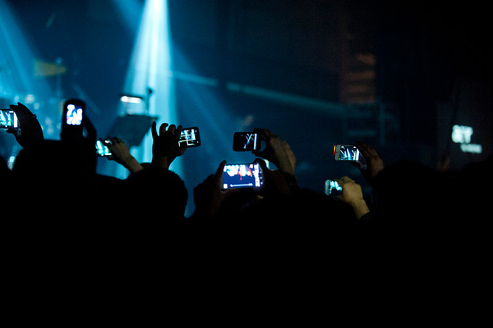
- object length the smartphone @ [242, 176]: 0.4 feet
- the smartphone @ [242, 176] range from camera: 5.3 feet
